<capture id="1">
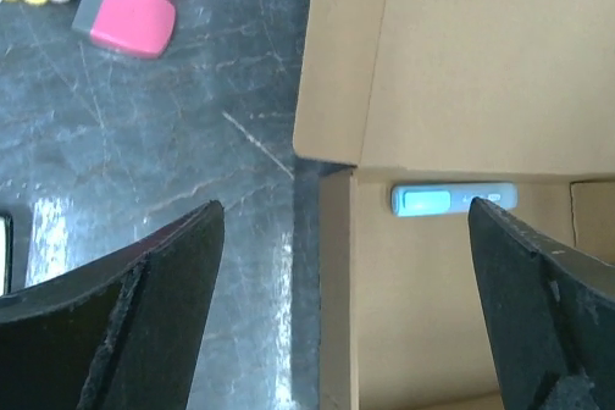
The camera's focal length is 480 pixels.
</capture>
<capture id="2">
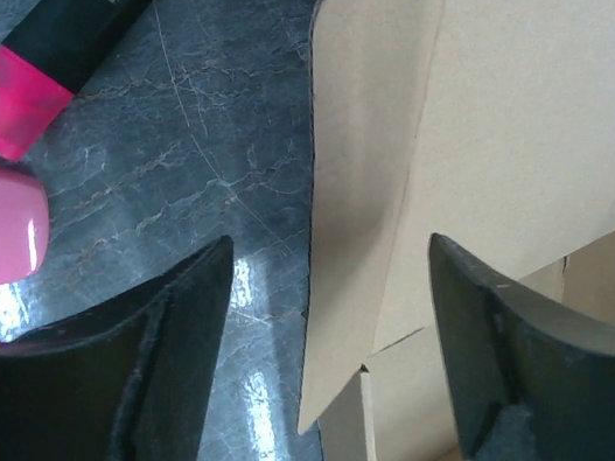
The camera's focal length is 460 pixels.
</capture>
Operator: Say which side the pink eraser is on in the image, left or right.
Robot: left
